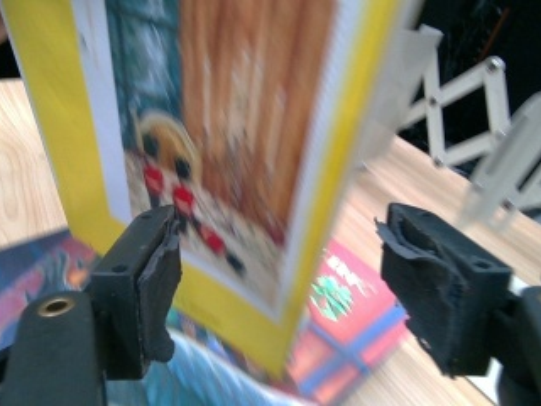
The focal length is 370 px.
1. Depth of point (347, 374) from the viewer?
16 cm
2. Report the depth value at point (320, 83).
10 cm
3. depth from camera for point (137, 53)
12 cm
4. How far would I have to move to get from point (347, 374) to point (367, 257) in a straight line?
17 cm
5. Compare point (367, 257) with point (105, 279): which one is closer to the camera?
point (105, 279)
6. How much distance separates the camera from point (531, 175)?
31 cm
